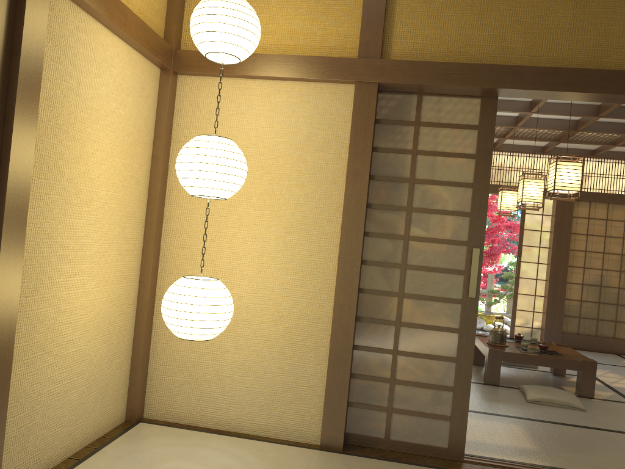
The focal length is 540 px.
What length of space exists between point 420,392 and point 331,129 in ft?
5.65

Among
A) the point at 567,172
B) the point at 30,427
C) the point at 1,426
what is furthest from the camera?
the point at 567,172

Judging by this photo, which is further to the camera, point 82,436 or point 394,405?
point 394,405

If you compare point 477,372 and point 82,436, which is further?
point 477,372

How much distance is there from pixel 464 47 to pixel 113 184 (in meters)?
2.20

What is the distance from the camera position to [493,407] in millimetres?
4511

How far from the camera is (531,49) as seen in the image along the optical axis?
3191 mm

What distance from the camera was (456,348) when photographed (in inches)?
131

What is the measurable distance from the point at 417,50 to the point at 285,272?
1.58m

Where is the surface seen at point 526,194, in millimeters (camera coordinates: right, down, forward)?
(2257, -422, 5712)

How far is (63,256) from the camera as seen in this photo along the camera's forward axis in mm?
2609

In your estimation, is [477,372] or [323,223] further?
[477,372]

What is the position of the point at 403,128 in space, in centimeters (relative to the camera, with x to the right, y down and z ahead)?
(57, -67, 342)

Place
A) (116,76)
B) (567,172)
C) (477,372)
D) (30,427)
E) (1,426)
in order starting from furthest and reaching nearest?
1. (477,372)
2. (567,172)
3. (116,76)
4. (30,427)
5. (1,426)

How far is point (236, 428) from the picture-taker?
3.40 metres

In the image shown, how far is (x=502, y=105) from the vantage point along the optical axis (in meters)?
6.13

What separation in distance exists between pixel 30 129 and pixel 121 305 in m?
1.32

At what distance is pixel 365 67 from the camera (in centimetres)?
327

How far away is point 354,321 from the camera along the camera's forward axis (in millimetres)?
3257

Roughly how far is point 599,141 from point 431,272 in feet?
17.2

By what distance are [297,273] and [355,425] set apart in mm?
1028

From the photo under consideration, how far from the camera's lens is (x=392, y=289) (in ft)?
11.2

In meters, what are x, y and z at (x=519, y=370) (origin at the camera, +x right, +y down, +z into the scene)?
(2.32, 1.53, 6.08)
